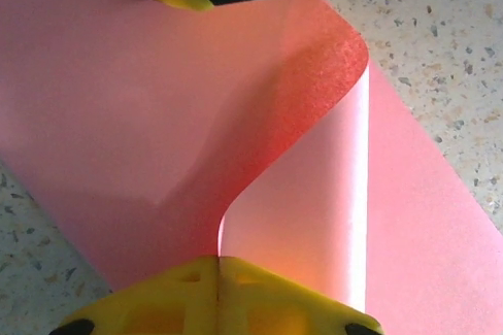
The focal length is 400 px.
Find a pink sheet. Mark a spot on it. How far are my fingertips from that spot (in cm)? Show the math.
Where the fingertips would meet: pixel (217, 279), depth ≈ 9.3 cm
Pink sheet: pixel (146, 118), depth ≈ 10.9 cm
Forward = object depth - fingertip depth = 10.9 - 9.3 = 1.6 cm
Right of the fingertips ≈ -1.9 cm
Down from the fingertips ≈ -3.8 cm
Distance = sqrt(forward^2 + right^2 + down^2) = sqrt(1.6^2 + (-1.9)^2 + (-3.8)^2) = 4.5 cm
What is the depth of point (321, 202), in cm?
9.9
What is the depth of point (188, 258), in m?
0.096
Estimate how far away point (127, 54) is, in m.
0.109
